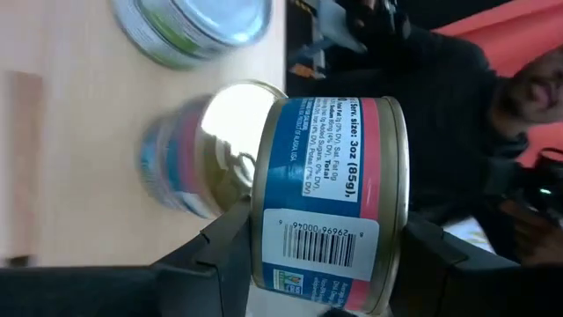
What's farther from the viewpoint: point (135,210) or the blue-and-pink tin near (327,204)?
point (135,210)
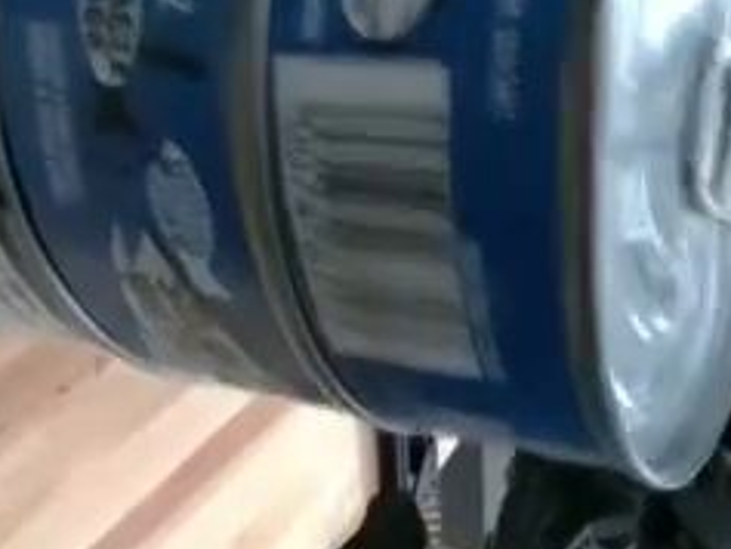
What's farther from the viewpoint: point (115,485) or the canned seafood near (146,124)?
point (115,485)
